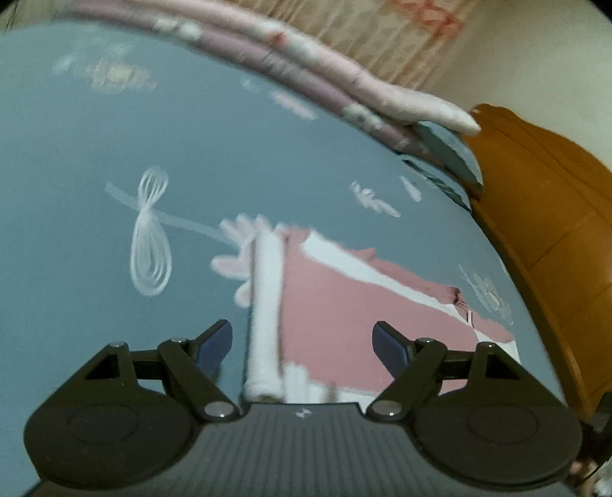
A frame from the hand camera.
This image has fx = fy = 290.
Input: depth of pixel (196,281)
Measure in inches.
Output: 8
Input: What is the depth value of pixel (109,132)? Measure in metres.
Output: 0.25
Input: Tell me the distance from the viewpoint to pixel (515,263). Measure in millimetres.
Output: 826
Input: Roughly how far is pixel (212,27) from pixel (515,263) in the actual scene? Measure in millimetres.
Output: 1374
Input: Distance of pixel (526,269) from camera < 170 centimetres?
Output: Yes
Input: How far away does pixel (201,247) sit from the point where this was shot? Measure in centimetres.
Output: 23
